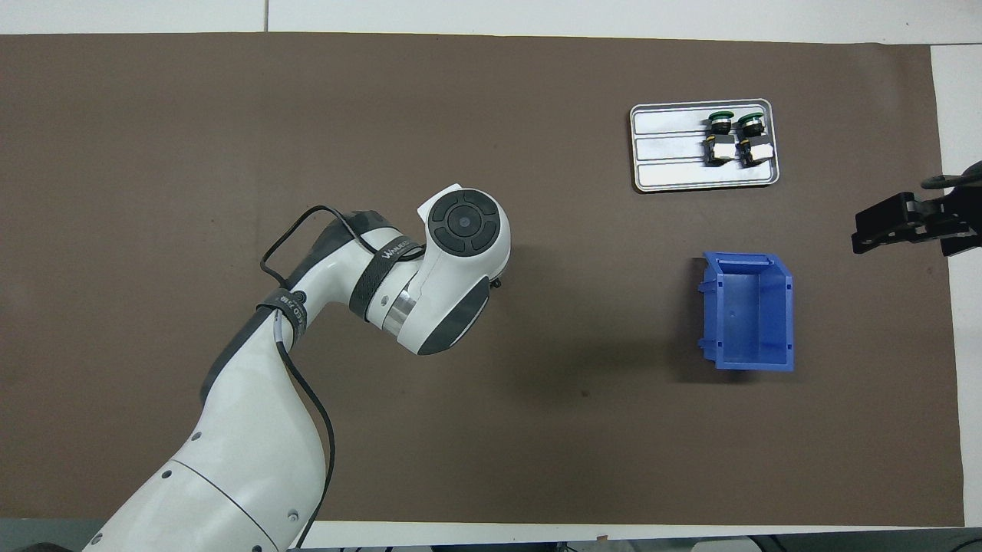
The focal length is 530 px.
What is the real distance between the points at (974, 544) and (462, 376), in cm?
177.2
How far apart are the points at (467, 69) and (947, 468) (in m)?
1.00
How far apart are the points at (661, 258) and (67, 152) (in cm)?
100.0
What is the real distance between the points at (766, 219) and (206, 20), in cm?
99.5
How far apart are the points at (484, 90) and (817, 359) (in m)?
0.70
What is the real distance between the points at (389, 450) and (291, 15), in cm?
73.8
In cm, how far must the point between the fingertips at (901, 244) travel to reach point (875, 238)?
8.4
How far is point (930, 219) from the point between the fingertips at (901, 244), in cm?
10.3
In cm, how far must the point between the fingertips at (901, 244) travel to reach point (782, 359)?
28.4
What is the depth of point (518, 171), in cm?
87.3
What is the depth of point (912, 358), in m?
0.84
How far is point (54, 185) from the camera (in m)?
0.87
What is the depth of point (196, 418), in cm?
82.1
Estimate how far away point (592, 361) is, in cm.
84.2
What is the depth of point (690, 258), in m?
0.85
